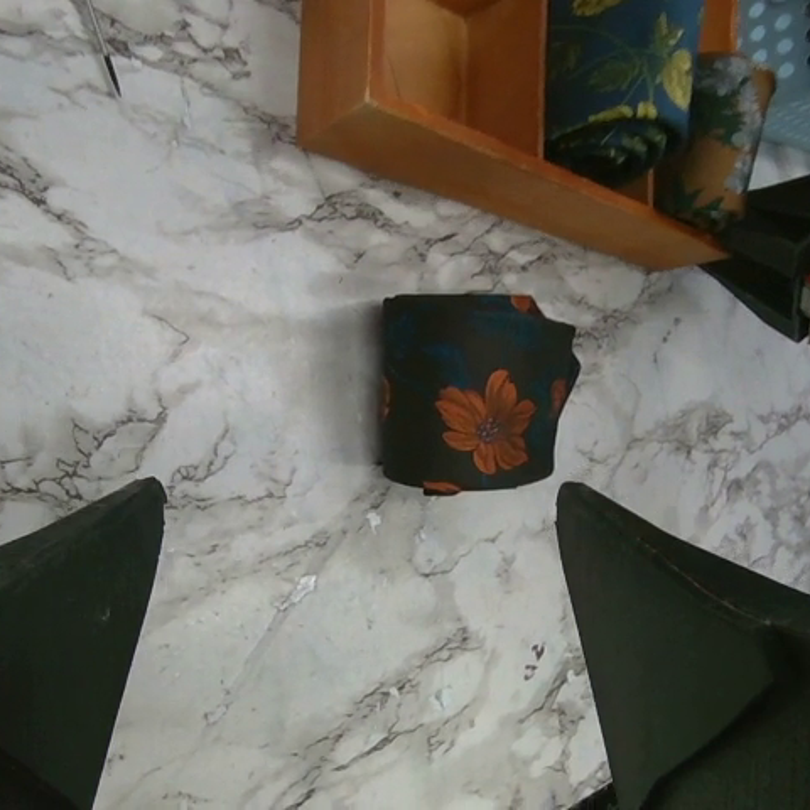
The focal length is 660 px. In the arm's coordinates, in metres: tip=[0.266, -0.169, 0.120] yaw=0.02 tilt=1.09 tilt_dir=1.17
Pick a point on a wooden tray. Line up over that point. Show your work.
Wooden tray: at (410, 125)
Where the gripper would land: (184, 483)
Error right in the picture ≈ 0.059 m
Error up in the picture ≈ 0.126 m
Picture right, in the arm's axes = (cos(yaw), sin(yaw)) = (cos(0.02), sin(0.02)) = (1.000, 0.020)
Picture up, in the arm's axes = (-sin(yaw), cos(yaw)) = (-0.020, 1.000)
Move = error right · picture right + error up · picture up = 0.059 · (1.000, 0.020) + 0.126 · (-0.020, 1.000) = (0.056, 0.127) m
New position = tip + move = (0.266, -0.169) + (0.056, 0.127) = (0.322, -0.042) m
Distance to move = √(0.056² + 0.127²) = 0.139 m
Lined up to begin with (within 0.02 m)? 0.139 ≥ 0.02, so no
